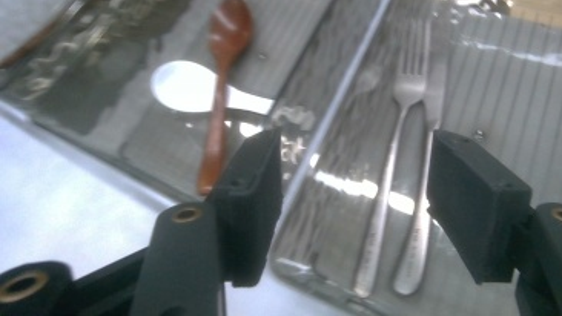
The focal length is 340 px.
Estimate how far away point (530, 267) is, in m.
0.066
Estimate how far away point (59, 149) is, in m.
0.291
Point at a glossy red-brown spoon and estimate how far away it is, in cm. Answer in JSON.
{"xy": [231, 20], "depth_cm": 28.4}
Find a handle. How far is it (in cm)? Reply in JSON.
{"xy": [369, 260], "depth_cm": 21.0}
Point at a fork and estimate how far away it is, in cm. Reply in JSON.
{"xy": [410, 82], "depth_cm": 25.6}
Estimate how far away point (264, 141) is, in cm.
9.3
